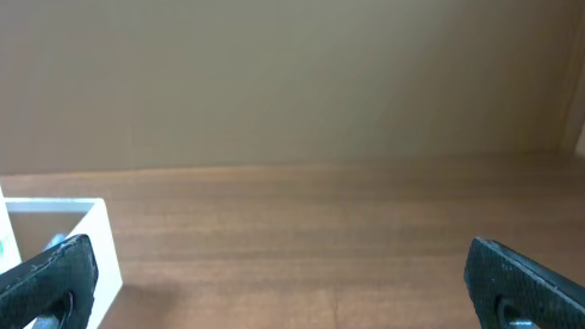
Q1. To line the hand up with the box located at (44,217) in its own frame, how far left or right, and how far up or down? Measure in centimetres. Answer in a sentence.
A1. Aligning the claw with the box located at (44,217) in the gripper's frame takes 23.3cm to the left and 16.8cm down.

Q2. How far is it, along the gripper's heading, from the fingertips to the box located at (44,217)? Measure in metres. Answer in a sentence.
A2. Counting only the direction the gripper points, the box located at (44,217) is ahead of the jaw tips by 0.214m.

